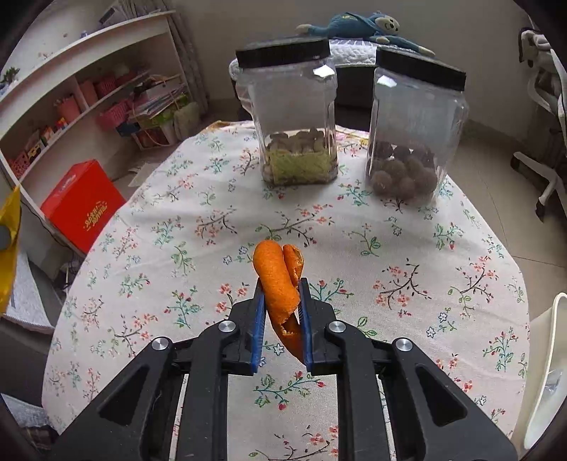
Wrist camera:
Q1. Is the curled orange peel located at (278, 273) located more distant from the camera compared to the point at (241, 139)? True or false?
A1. False.

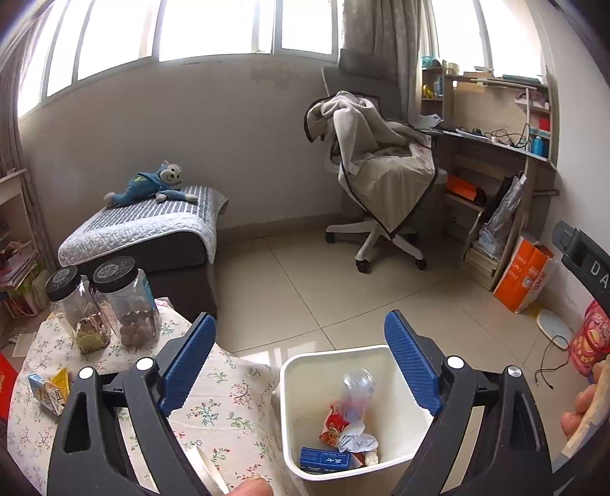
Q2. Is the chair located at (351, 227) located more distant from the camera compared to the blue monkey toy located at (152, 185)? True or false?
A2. True.

